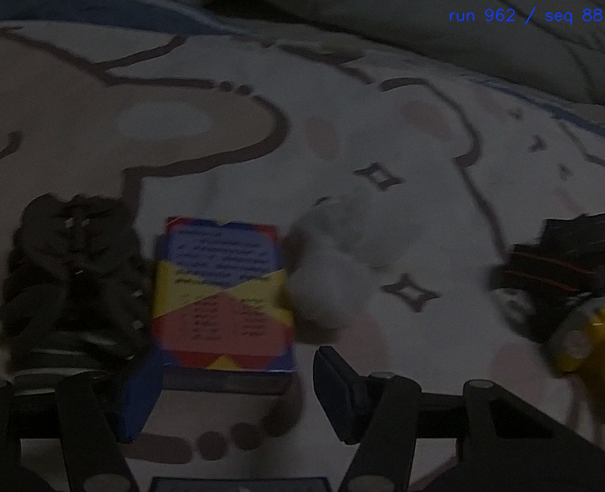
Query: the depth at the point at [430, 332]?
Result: About 23.0 cm
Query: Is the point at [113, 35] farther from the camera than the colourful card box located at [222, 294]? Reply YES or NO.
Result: YES
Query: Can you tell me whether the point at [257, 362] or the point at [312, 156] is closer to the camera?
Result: The point at [257, 362]
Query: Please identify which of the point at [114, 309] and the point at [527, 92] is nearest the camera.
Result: The point at [114, 309]
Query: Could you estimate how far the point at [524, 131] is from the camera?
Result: About 41.7 cm
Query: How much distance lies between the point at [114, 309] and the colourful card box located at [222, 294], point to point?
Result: About 5.5 cm
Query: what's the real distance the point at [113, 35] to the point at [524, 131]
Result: About 40.9 cm
